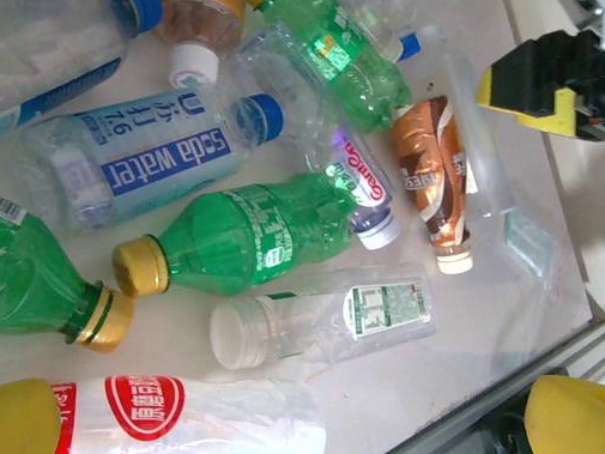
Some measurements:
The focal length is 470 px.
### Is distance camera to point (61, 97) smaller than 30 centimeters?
yep

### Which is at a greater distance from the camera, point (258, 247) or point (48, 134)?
point (258, 247)

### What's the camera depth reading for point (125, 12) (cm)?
26.3 centimeters

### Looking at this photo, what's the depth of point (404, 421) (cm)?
39.2 centimeters

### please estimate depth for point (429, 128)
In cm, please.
40.8 centimeters

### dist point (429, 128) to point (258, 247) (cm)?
22.2 centimeters

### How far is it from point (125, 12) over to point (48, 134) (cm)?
9.9 centimeters

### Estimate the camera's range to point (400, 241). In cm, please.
43.9 centimeters

